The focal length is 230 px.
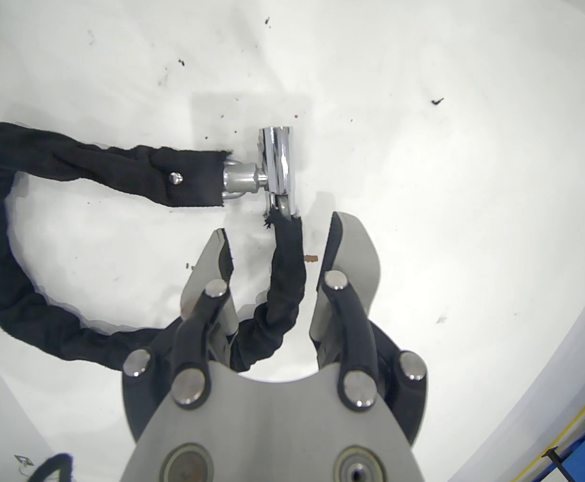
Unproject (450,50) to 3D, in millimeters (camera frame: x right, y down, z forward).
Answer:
(89, -107, 119)

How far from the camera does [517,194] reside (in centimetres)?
16.2

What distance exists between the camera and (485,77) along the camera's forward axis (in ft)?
0.416

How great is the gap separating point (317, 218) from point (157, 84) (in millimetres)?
118

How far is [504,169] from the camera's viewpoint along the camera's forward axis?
0.152m

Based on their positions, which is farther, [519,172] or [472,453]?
[472,453]

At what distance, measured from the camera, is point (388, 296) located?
0.186m

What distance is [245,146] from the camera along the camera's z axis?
12.8 centimetres

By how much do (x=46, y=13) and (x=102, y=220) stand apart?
0.373 ft

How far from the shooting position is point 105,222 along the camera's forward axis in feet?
0.447

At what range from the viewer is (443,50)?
118mm

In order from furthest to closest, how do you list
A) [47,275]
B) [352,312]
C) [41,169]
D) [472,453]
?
[472,453]
[47,275]
[41,169]
[352,312]

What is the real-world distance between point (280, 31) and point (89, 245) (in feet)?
0.568

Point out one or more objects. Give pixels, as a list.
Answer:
- black fabric-sleeved chain (81,165)

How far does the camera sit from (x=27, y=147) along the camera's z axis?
0.095 m

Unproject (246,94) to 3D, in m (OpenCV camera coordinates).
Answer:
(-0.026, -0.079, 0.117)

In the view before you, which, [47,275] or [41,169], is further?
[47,275]

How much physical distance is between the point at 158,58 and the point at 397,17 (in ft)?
0.418
